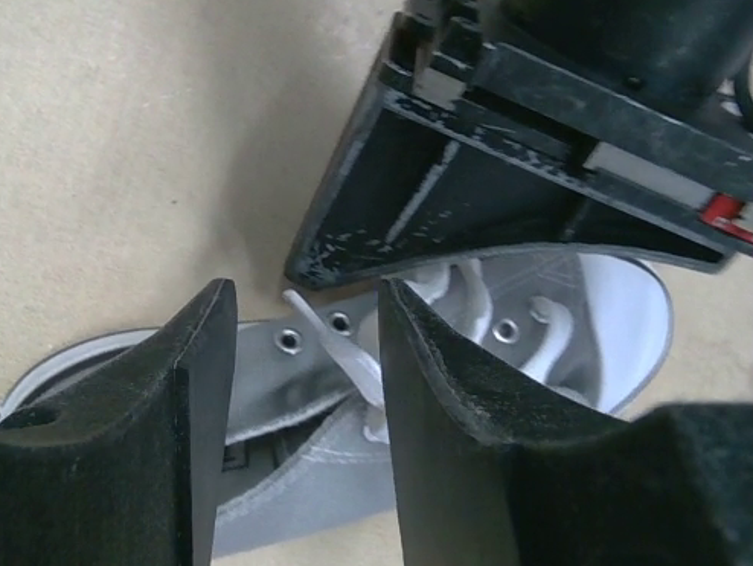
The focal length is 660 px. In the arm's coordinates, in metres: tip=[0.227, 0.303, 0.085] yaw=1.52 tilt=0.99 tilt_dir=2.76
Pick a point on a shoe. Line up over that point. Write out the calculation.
Shoe: pixel (567, 311)
Where the gripper would land: (203, 272)
Error right in the picture ≈ 0.108 m
Error up in the picture ≈ -0.014 m
Picture right, in the arm's axes = (cos(yaw), sin(yaw)) = (cos(1.52), sin(1.52)) = (0.051, 0.999)
Picture up, in the arm's axes = (-sin(yaw), cos(yaw)) = (-0.999, 0.051)
Move = error right × picture right + error up × picture up = 0.108 × (0.051, 0.999) + (-0.014) × (-0.999, 0.051) = (0.019, 0.107) m
Target = tip + move = (0.227, 0.303) + (0.019, 0.107) = (0.246, 0.410) m
Length of the move = √(0.019² + 0.107²) = 0.109 m
Lined up before moving (within 0.02 m)? 0.109 ≥ 0.02, so no
